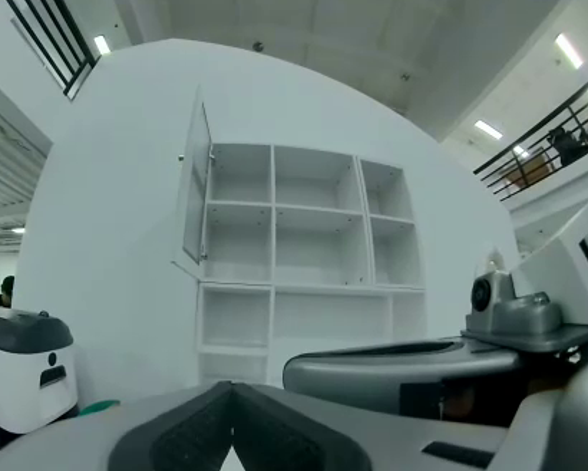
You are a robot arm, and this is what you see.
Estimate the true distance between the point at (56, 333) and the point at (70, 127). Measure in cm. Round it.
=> 166 cm
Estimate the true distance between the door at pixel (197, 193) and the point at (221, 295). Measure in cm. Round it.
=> 50 cm
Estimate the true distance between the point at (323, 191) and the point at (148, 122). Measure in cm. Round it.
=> 124 cm
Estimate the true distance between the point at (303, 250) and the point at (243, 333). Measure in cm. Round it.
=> 51 cm
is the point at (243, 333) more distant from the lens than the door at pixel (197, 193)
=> yep
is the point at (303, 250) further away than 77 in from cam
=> nope
